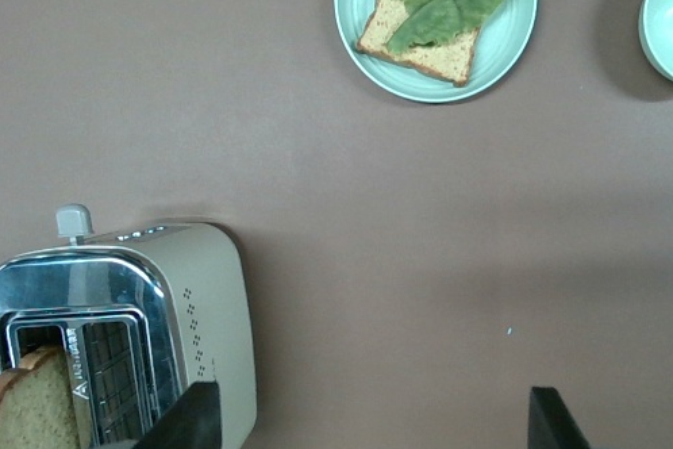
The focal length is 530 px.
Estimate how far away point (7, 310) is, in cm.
39.1
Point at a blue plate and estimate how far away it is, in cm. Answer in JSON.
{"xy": [504, 35], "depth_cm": 52.6}
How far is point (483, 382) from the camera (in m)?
0.574
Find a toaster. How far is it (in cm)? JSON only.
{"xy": [143, 304], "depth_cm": 39.3}
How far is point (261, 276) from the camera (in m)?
0.569
